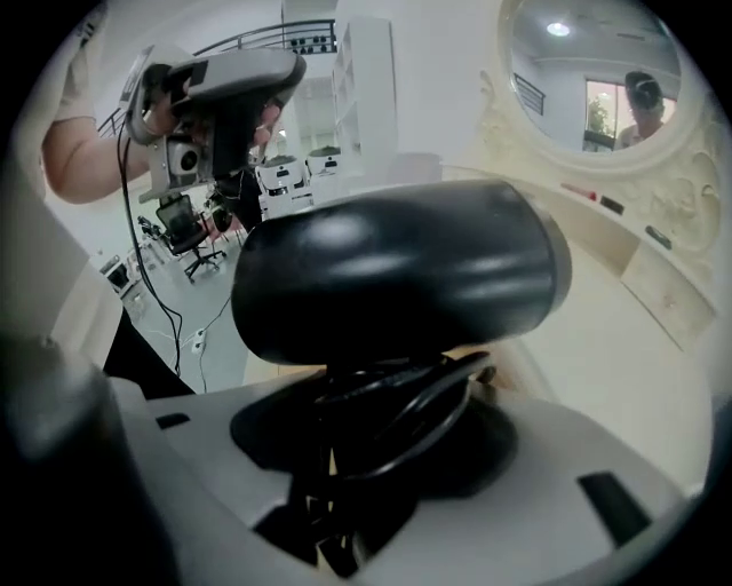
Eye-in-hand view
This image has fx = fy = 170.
Q: hair dryer visible? (yes/no)
A: yes
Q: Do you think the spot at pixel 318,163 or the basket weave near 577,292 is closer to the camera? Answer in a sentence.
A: I can't see the basket weave here.
